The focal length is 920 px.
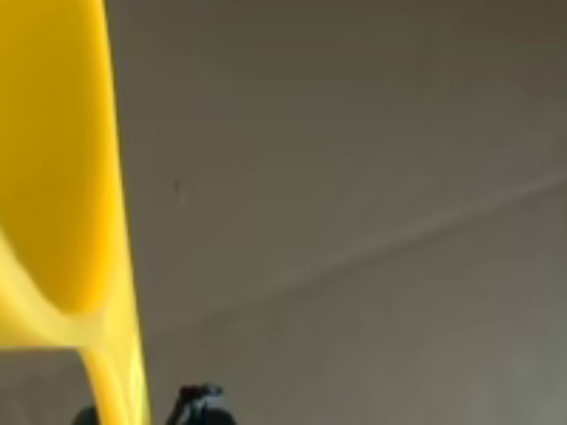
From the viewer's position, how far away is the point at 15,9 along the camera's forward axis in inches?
5.61

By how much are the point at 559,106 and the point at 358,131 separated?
7.06 inches

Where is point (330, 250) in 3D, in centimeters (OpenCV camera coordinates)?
(3.9, 3.3, 85.4)

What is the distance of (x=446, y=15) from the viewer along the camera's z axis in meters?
0.869

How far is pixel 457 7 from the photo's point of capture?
0.870 m

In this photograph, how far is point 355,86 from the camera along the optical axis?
2.840ft

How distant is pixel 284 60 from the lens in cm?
87.2

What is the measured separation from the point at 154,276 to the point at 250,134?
6.30 inches

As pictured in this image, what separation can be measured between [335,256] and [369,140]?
0.111 metres

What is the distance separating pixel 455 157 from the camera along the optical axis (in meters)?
0.857

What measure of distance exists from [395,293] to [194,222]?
192 millimetres

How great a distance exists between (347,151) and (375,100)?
54mm

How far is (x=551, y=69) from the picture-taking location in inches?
34.00

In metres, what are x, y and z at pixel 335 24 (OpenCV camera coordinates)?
(0.047, -0.179, 0.872)

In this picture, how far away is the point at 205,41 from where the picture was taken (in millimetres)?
879

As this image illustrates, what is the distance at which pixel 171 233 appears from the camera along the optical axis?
33.95 inches

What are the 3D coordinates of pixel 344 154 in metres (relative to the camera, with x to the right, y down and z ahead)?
(0.053, -0.055, 0.861)

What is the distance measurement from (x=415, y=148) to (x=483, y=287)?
0.135m
